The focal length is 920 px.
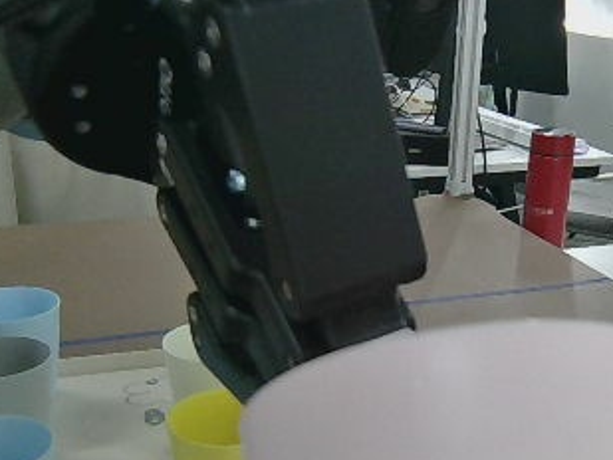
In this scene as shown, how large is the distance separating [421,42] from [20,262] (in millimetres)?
899

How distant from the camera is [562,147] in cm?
127.2

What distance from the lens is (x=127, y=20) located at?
22.7 cm

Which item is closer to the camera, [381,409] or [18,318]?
[381,409]

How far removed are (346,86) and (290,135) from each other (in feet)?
0.050

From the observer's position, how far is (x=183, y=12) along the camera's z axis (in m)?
0.208

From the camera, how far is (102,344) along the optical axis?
35.16 inches

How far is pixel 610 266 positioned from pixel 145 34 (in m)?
1.306

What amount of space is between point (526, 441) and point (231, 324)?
0.461 feet

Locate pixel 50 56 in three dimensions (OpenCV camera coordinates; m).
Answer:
(-0.059, -0.040, 0.230)

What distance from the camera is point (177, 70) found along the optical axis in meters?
0.223

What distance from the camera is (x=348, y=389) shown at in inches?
4.72

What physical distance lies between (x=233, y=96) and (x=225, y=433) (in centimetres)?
44.9

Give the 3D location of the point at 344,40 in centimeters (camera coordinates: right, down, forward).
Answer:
(0.8, -3.7, 18.5)

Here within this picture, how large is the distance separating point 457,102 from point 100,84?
1.159 meters

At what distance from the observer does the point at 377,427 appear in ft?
0.378

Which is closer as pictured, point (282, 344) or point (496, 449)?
point (496, 449)

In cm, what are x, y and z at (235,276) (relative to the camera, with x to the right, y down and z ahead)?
(-1.7, 1.1, 22.3)

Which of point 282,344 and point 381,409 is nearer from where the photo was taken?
point 381,409

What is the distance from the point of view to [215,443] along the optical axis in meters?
0.601

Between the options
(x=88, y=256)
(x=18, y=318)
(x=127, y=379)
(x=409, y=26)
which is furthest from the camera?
(x=88, y=256)

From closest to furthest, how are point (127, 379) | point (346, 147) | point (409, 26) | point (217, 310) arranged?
point (346, 147) < point (217, 310) < point (409, 26) < point (127, 379)

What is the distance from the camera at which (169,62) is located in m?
0.230
